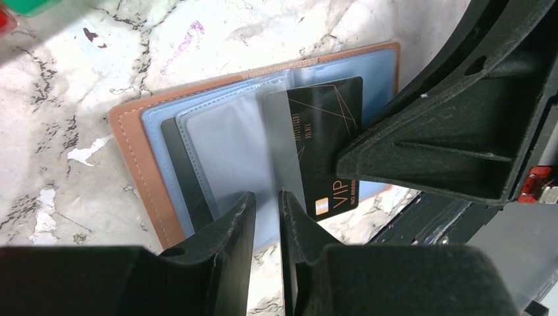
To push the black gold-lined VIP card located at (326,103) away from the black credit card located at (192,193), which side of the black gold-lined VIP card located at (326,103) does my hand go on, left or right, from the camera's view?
Left

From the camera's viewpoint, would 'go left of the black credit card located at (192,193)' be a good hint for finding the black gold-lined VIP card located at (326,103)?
No

